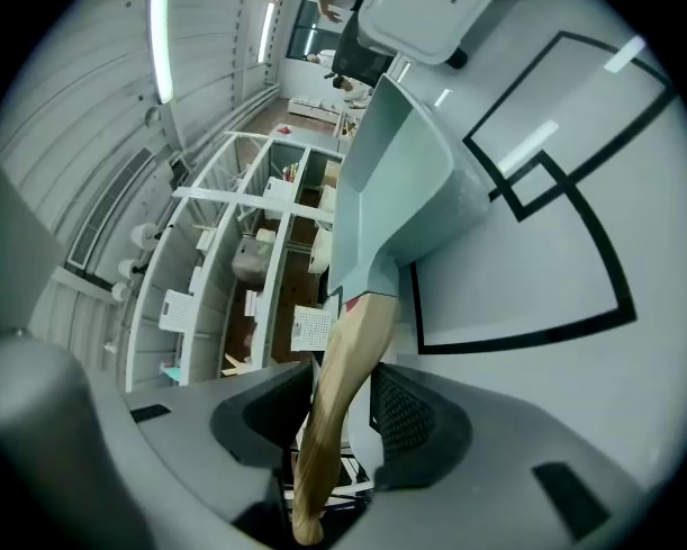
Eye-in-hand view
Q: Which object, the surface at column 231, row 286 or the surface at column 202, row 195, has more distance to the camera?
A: surface at column 231, row 286
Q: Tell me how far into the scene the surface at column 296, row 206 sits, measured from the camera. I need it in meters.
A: 1.24
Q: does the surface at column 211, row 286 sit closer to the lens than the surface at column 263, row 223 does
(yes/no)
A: yes
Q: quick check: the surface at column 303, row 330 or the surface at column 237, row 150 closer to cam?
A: surface at column 303, row 330
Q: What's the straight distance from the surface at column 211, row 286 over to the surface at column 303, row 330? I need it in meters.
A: 0.71
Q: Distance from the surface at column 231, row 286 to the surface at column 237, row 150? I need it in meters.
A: 1.58
